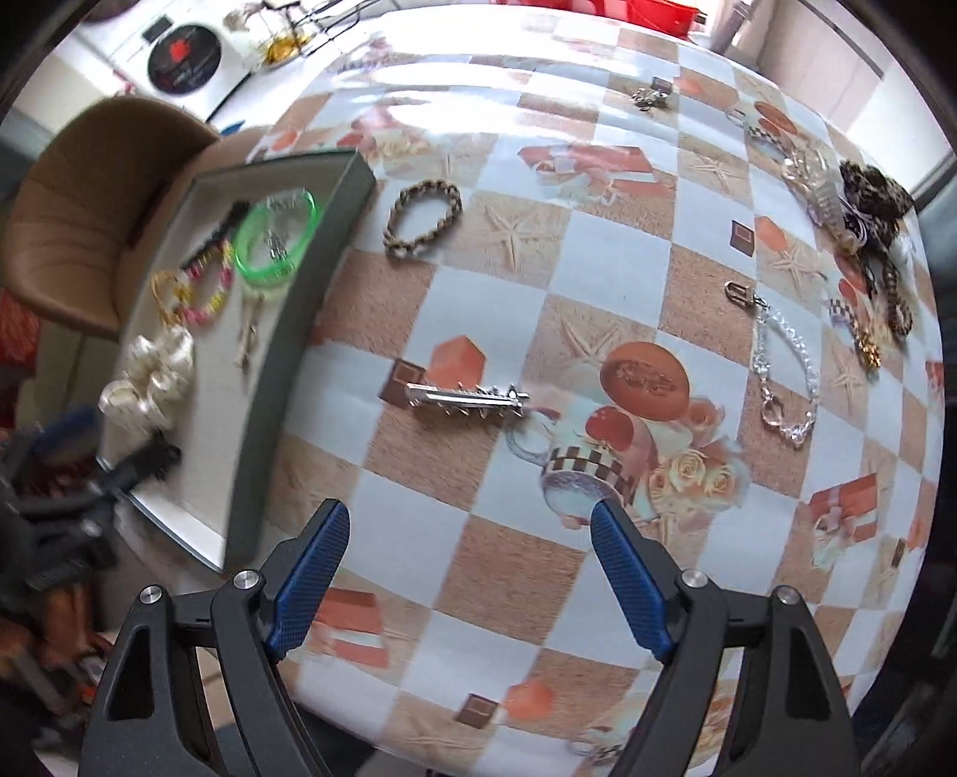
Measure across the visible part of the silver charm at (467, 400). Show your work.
Physical size ≈ 6.5 cm
Opposite edges: (408, 399), (526, 402)
Size in the image = √((526 - 408)² + (402 - 399)²) = 118 px
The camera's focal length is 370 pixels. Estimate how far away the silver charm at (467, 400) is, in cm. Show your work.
Distance = focal length × physical size / size in the image = 370 × 6.5 / 118 = 20.4 cm
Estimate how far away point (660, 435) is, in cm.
17.9
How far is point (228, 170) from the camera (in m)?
0.223
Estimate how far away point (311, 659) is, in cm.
18.8
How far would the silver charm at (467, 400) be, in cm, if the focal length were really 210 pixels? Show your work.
Distance = focal length × physical size / size in the image = 210 × 6.5 / 118 = 11.6 cm
